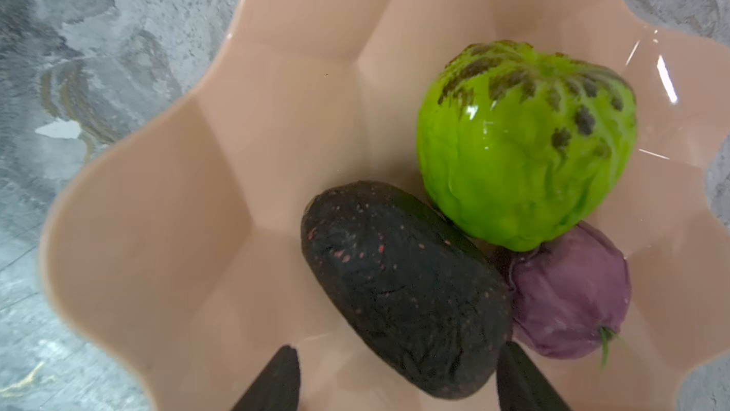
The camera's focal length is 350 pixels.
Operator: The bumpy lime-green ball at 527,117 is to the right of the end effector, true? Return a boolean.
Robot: True
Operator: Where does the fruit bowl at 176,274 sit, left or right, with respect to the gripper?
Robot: My answer: left.
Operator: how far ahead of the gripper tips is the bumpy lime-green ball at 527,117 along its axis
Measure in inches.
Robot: Something like 1.4 inches.
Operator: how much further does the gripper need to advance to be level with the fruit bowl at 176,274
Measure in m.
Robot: Something like 0.012 meters.
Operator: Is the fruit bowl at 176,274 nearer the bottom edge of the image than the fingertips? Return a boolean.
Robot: False.
